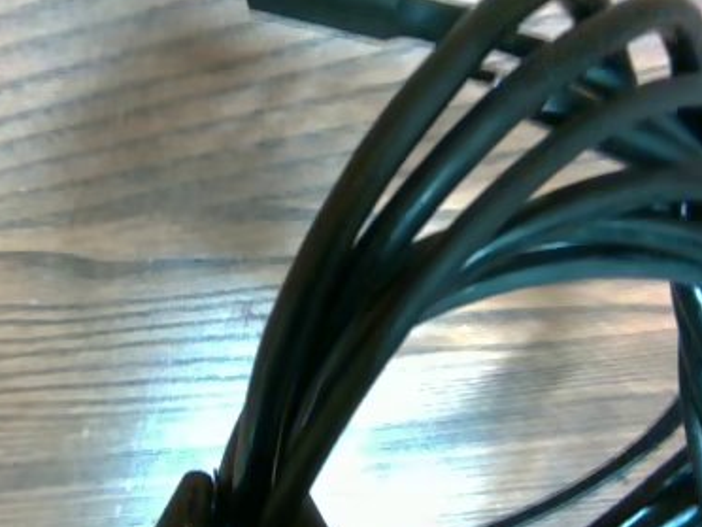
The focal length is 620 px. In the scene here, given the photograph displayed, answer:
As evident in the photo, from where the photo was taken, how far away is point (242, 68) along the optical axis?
14.8 cm

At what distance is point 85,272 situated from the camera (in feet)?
0.514

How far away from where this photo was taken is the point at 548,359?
190mm

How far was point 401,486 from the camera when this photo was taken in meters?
0.197

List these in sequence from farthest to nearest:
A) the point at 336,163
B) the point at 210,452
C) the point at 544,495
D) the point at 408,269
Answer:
the point at 544,495 > the point at 210,452 > the point at 336,163 > the point at 408,269

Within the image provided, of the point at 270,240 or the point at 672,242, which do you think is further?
the point at 270,240

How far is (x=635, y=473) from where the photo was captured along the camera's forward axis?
0.693ft

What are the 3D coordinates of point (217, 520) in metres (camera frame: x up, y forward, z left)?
(-0.036, 0.084, 0.019)

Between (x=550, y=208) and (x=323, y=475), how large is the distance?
0.443ft

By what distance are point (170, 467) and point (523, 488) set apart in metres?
0.114

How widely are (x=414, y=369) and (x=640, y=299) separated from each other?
0.067 metres

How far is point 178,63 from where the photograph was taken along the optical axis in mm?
145

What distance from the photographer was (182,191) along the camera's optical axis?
0.508 feet

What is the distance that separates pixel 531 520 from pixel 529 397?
0.048m

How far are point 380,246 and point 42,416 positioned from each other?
0.142 meters

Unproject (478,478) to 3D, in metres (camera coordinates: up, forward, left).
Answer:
(-0.069, 0.201, -0.040)

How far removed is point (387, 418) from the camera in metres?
0.188

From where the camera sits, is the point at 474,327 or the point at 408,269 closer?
the point at 408,269

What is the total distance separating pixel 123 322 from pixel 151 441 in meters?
0.040

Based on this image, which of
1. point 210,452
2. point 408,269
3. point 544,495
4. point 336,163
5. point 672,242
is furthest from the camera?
point 544,495

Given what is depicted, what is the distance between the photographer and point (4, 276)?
153 millimetres

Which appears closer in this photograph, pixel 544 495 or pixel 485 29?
pixel 485 29

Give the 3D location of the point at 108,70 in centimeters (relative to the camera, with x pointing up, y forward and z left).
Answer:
(4.6, 14.2, 5.8)
